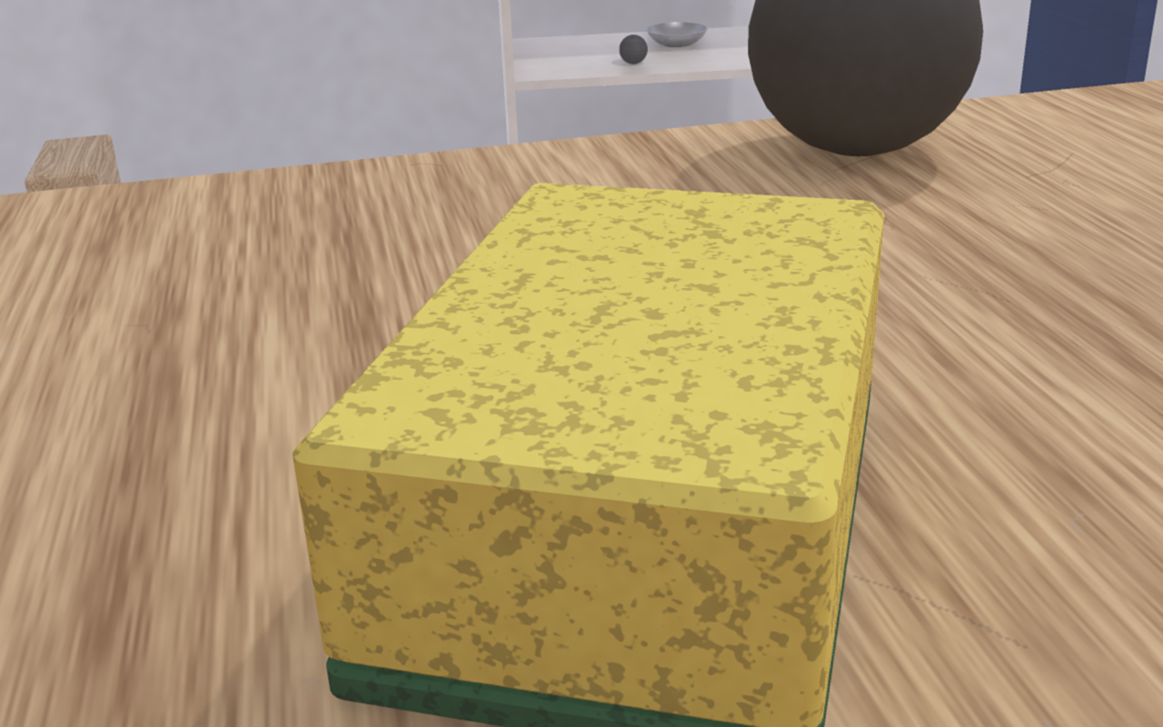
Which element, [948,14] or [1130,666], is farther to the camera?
[948,14]

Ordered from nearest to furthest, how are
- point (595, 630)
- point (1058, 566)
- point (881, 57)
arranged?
point (595, 630) → point (1058, 566) → point (881, 57)

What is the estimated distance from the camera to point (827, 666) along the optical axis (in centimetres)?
15.8

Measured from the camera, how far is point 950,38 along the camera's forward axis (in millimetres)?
343

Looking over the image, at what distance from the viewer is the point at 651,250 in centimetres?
21.1

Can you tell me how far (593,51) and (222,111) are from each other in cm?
89.6

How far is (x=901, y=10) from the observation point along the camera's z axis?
1.107 feet

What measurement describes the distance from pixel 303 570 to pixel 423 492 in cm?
5.8

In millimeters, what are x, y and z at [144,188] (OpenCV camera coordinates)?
(-129, -52, 377)

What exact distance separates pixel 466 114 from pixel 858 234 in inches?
96.11

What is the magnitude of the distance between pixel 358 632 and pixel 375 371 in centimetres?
3.5

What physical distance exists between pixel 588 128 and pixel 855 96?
91.14 inches

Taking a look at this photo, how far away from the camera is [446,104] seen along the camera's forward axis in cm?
257.7

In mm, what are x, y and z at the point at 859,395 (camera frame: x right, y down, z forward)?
(41, 5, 187)

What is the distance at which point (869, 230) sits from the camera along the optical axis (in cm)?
21.6

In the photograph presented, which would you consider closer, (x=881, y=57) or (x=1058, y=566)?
(x=1058, y=566)

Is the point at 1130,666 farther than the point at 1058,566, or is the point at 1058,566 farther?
the point at 1058,566

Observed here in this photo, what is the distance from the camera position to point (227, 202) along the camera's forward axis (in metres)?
0.36

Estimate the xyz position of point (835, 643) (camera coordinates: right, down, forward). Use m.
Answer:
(0.036, 0.039, 0.178)

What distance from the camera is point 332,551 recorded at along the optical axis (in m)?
0.16

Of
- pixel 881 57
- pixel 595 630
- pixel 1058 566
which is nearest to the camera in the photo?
pixel 595 630

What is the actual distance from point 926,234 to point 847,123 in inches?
1.87

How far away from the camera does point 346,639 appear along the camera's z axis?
0.554 feet
